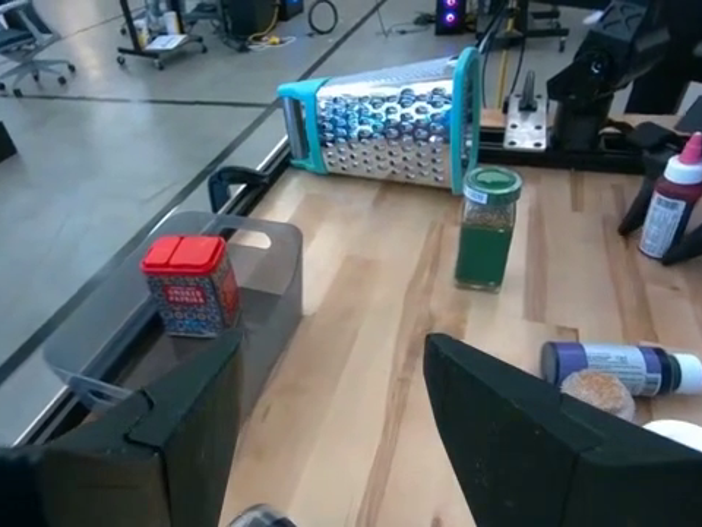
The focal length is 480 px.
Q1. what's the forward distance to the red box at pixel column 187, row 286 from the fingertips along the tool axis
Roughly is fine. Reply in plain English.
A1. The fingertips would come level with the red box at pixel column 187, row 286 after a forward move of 0.27 metres.

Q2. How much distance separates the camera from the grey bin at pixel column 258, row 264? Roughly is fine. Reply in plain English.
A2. The grey bin at pixel column 258, row 264 appears at a camera distance of 0.46 metres.

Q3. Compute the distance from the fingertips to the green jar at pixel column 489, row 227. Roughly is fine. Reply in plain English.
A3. The distance separating the green jar at pixel column 489, row 227 from the fingertips is 0.33 metres.

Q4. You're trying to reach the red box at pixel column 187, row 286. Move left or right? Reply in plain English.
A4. The red box at pixel column 187, row 286 is positioned to the gripper's left.

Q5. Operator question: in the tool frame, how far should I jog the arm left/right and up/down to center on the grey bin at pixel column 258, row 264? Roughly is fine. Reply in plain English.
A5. In the gripper frame, pointing the fingers straight at the grey bin at pixel column 258, row 264 calls for a shift of 0.04 metres to the left and 0.10 metres down.

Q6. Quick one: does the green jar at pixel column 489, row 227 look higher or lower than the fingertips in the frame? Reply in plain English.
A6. The green jar at pixel column 489, row 227 is higher in the frame.

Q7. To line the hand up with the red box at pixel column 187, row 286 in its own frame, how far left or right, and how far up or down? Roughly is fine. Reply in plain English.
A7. In the tool frame, pointing the fingers straight at the red box at pixel column 187, row 286 calls for a shift of 0.10 metres to the left and 0.09 metres down.

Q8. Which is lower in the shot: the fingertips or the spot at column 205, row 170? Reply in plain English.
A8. The fingertips are lower in the shot.

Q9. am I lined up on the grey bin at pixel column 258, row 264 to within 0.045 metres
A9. no

